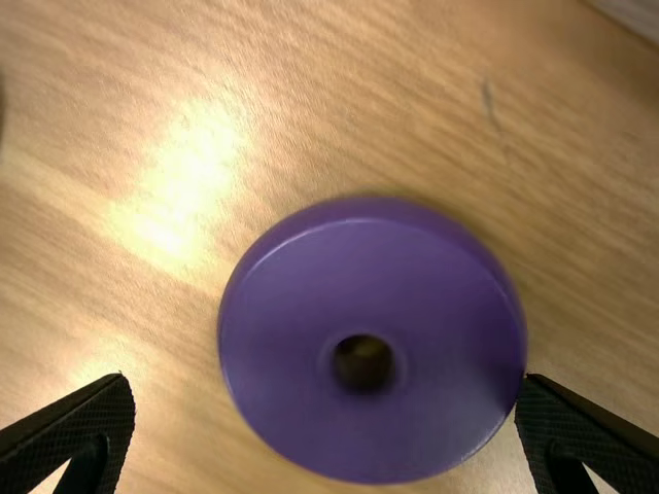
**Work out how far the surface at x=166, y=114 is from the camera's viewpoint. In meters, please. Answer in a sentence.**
The surface at x=166, y=114 appears at a camera distance of 0.105 meters.

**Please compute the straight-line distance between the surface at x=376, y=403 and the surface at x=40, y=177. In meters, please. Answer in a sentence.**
The direct distance between the surface at x=376, y=403 and the surface at x=40, y=177 works out to 0.113 meters.

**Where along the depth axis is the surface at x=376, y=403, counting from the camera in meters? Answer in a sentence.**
Measured from the camera, the surface at x=376, y=403 is 0.100 meters away.

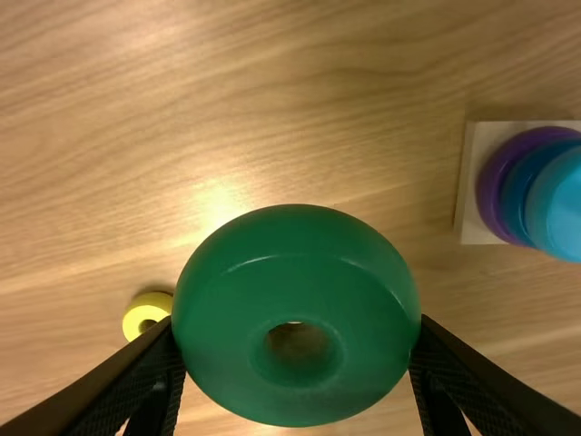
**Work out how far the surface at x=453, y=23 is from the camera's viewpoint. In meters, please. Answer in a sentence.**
The surface at x=453, y=23 appears at a camera distance of 0.222 meters.

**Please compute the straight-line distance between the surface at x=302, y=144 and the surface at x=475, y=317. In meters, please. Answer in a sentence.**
The direct distance between the surface at x=302, y=144 and the surface at x=475, y=317 works out to 0.200 meters.

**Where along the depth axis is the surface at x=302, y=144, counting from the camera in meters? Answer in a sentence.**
Measured from the camera, the surface at x=302, y=144 is 0.247 meters away.

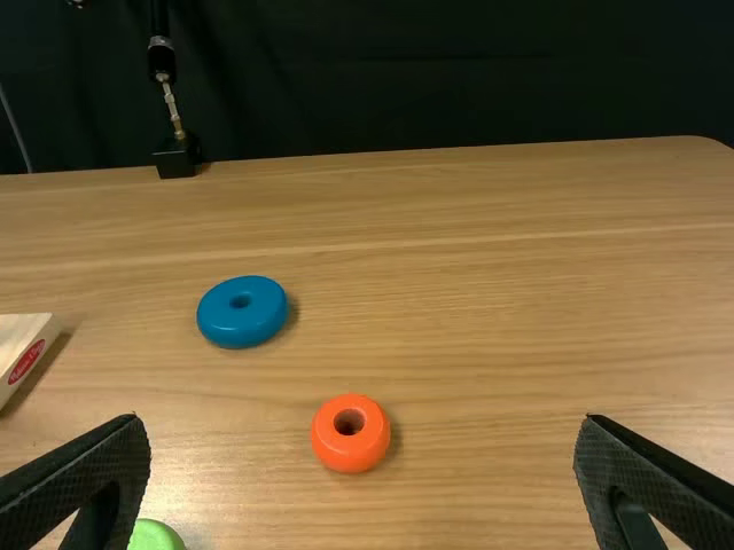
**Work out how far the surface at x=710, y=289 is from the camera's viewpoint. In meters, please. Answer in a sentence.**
The surface at x=710, y=289 appears at a camera distance of 0.342 meters.

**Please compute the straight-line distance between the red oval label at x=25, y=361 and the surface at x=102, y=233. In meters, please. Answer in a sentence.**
The direct distance between the red oval label at x=25, y=361 and the surface at x=102, y=233 works out to 0.198 meters.

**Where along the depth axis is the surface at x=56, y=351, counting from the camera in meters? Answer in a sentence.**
Measured from the camera, the surface at x=56, y=351 is 0.327 meters away.

